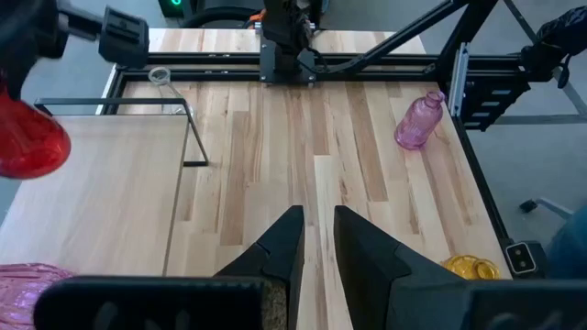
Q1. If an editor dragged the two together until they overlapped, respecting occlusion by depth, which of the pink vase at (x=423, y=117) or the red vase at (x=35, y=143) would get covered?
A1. the pink vase

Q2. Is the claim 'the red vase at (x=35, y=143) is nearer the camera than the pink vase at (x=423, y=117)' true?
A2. yes

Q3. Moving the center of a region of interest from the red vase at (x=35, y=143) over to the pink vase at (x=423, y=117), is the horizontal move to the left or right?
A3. right

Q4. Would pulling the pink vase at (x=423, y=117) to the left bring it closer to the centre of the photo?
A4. yes

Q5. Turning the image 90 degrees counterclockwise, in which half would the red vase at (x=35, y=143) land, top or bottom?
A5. bottom

